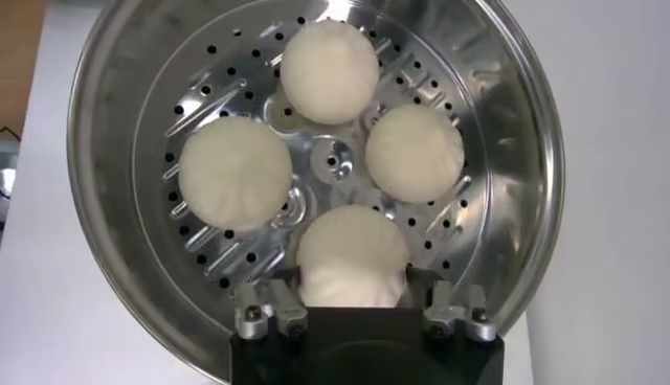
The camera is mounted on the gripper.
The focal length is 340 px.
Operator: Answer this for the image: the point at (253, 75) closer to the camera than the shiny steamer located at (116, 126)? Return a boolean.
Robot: false
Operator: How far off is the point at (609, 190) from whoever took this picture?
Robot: approximately 50.2 cm
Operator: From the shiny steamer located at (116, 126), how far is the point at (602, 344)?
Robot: approximately 58.6 cm
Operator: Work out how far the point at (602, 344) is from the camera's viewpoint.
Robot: approximately 44.5 cm
